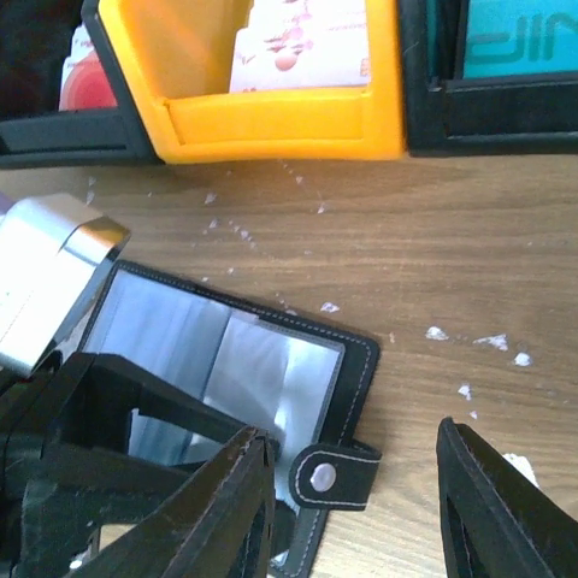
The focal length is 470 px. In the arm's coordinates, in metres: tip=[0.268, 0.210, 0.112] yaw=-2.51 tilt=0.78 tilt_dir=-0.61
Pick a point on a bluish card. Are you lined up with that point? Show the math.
Bluish card: at (515, 36)
Going straight down, the gripper lands at: (433, 437)
Offset right in the picture ~ 0.047 m
Offset up in the picture ~ 0.163 m
Picture right, in the arm's axes = (cos(yaw), sin(yaw)) = (cos(-2.51), sin(-2.51)) = (-0.807, -0.590)
Picture up, in the arm's axes = (-sin(yaw), cos(yaw)) = (0.590, -0.807)
Move = offset right * picture right + offset up * picture up = 0.047 * (-0.807, -0.590) + 0.163 * (0.590, -0.807) = (0.058, -0.159) m
Goal = tip + move = (0.268, 0.210) + (0.058, -0.159) = (0.326, 0.051) m
Length of the move = sqrt(0.058**2 + (-0.159)**2) = 0.169 m
Lined up (within 0.02 m)? 0.169 >= 0.02, so no
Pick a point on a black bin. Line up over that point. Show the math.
Black bin: at (18, 42)
Going straight down, the gripper lands at: (433, 437)
Offset right in the picture ~ -0.220 m
Offset up in the picture ~ 0.218 m
Picture right, in the arm's axes = (cos(yaw), sin(yaw)) = (cos(-2.51), sin(-2.51)) = (-0.807, -0.590)
Picture up, in the arm's axes = (-sin(yaw), cos(yaw)) = (0.590, -0.807)
Move = offset right * picture right + offset up * picture up = -0.220 * (-0.807, -0.590) + 0.218 * (0.590, -0.807) = (0.306, -0.046) m
Goal = tip + move = (0.268, 0.210) + (0.306, -0.046) = (0.574, 0.164) m
Length of the move = sqrt(0.306**2 + (-0.046)**2) = 0.309 m
Lined up to begin with (within 0.02 m)? 0.309 >= 0.02, so no
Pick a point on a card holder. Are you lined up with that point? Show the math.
Card holder: at (285, 373)
Going straight down, the gripper lands at: (433, 437)
Offset right in the picture ~ -0.064 m
Offset up in the picture ~ 0.028 m
Picture right, in the arm's axes = (cos(yaw), sin(yaw)) = (cos(-2.51), sin(-2.51)) = (-0.807, -0.590)
Picture up, in the arm's axes = (-sin(yaw), cos(yaw)) = (0.590, -0.807)
Move = offset right * picture right + offset up * picture up = -0.064 * (-0.807, -0.590) + 0.028 * (0.590, -0.807) = (0.068, 0.015) m
Goal = tip + move = (0.268, 0.210) + (0.068, 0.015) = (0.336, 0.225) m
Length of the move = sqrt(0.068**2 + 0.015**2) = 0.070 m
Lined up (within 0.02 m)? 0.070 >= 0.02, so no
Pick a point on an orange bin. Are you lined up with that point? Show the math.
Orange bin: at (174, 45)
Going straight down, the gripper lands at: (433, 437)
Offset right in the picture ~ -0.101 m
Offset up in the picture ~ 0.173 m
Picture right, in the arm's axes = (cos(yaw), sin(yaw)) = (cos(-2.51), sin(-2.51)) = (-0.807, -0.590)
Picture up, in the arm's axes = (-sin(yaw), cos(yaw)) = (0.590, -0.807)
Move = offset right * picture right + offset up * picture up = -0.101 * (-0.807, -0.590) + 0.173 * (0.590, -0.807) = (0.184, -0.080) m
Goal = tip + move = (0.268, 0.210) + (0.184, -0.080) = (0.452, 0.130) m
Length of the move = sqrt(0.184**2 + (-0.080)**2) = 0.201 m
Lined up (within 0.02 m)? 0.201 >= 0.02, so no
